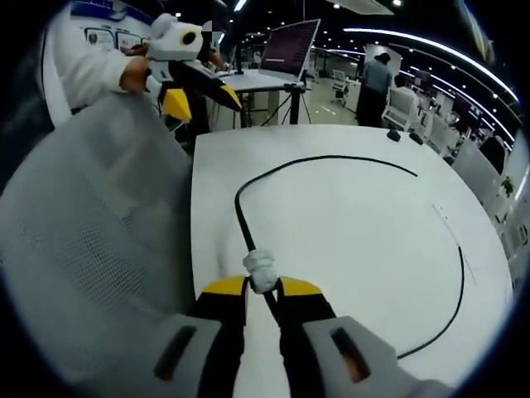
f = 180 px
Measure the width of the gland at x=262, y=270 from the image. Report lengths in centimetres. Return JSON. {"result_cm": 1.9}
i need the depth for the gland at x=262, y=270
Report lengths in centimetres. Return JSON. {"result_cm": 11.5}
